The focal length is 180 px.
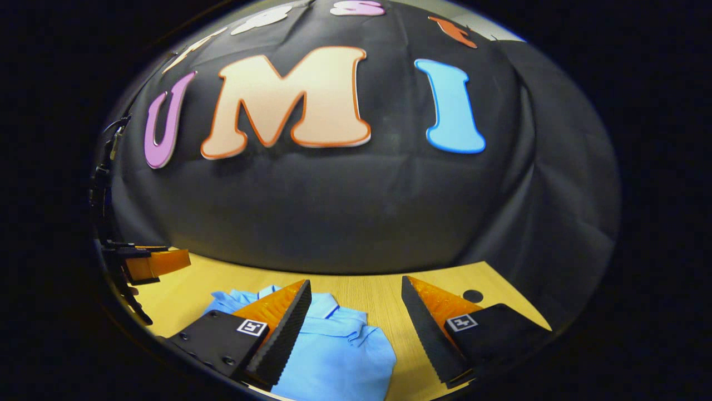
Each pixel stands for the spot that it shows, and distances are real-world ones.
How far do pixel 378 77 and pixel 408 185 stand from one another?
0.28 meters

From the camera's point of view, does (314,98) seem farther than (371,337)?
Yes

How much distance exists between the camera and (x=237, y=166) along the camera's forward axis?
0.957ft

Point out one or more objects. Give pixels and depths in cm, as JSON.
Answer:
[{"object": "booth wall", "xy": [334, 223], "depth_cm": 35.9}]

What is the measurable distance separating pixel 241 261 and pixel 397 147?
0.51 m

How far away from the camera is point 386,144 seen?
320 millimetres

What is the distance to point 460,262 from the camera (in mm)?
460

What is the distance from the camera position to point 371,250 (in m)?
0.39

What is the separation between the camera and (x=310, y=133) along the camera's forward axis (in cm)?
29.5

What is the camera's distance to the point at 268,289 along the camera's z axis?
0.32 metres

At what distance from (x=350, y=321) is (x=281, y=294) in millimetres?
229

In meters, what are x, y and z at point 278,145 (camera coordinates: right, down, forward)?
(-0.144, -0.126, 0.292)

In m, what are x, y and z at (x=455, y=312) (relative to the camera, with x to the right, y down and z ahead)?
(0.057, 0.070, 0.073)

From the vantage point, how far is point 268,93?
25.0cm

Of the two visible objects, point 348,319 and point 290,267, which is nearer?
point 348,319

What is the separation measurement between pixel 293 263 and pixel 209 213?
261mm

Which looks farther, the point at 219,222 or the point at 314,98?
the point at 219,222

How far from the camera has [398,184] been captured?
344mm
